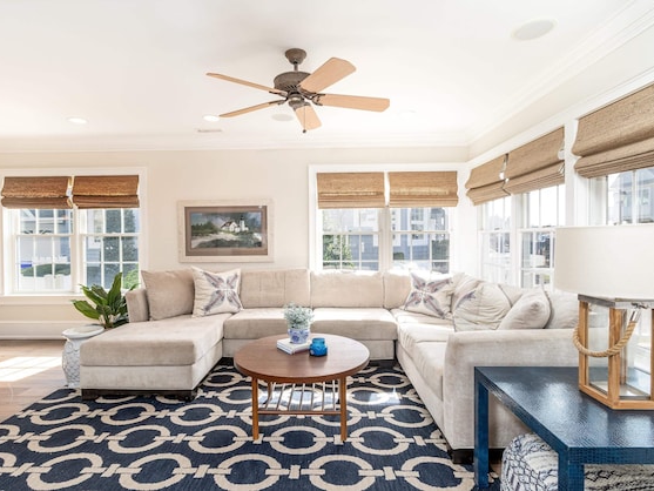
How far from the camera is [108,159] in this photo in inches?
191

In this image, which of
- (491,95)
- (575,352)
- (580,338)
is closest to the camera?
(580,338)

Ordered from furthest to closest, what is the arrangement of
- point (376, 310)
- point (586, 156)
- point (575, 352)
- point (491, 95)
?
point (376, 310) → point (491, 95) → point (586, 156) → point (575, 352)

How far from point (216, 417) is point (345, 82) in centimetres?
268

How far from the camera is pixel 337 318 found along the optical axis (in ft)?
12.4

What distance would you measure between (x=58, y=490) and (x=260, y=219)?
10.8ft

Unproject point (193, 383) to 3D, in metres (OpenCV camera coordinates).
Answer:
(-1.04, 1.07, 3.01)

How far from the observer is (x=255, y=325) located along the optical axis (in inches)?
147

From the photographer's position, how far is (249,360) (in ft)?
8.36

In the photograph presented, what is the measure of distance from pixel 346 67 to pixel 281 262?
3.07m

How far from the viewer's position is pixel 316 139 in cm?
471

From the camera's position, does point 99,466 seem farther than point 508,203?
No

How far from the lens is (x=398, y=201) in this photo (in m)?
4.70

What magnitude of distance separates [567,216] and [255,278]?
311 centimetres

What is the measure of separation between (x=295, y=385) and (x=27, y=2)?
296 cm

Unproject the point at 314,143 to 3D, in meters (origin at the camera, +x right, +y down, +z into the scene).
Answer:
(-0.16, -1.25, 4.76)

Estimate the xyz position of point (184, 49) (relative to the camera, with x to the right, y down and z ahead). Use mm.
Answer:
(-930, -1278, 2528)

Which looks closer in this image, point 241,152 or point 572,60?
point 572,60

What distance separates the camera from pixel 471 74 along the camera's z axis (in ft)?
9.74

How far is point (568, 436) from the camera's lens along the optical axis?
4.29 feet

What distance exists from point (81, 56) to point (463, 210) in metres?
4.04

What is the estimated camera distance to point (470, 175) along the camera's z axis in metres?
4.58
